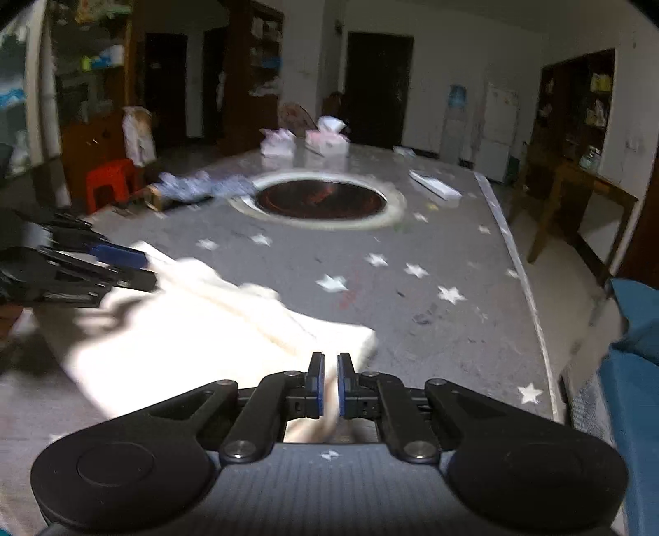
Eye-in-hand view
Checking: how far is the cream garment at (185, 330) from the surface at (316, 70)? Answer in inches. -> 169.8
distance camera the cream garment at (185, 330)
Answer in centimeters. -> 21.8
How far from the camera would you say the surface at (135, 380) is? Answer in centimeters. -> 16.5
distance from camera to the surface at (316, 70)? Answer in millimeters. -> 3394
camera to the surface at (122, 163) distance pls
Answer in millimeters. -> 1564
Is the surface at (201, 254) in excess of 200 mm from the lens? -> yes
